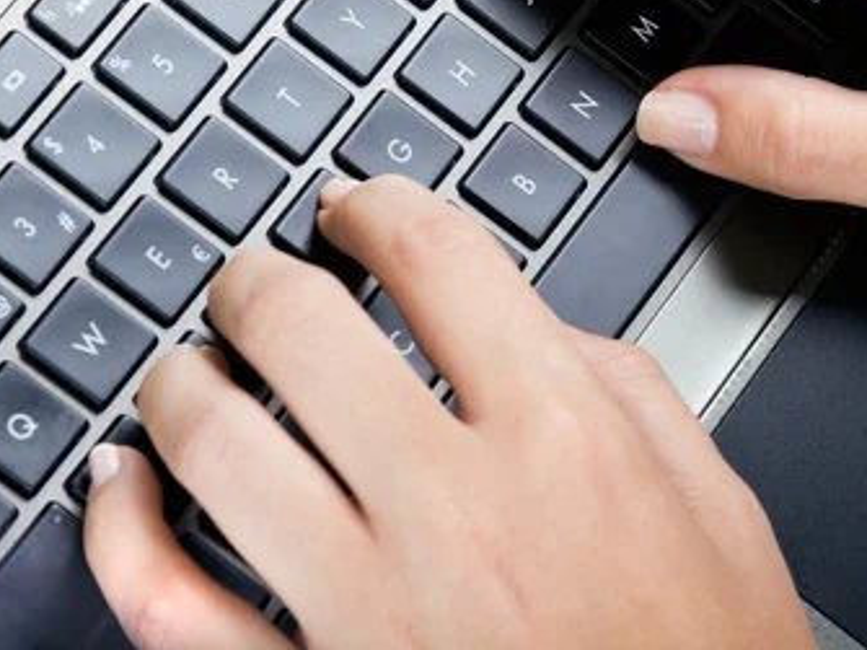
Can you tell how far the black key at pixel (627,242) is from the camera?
419 millimetres

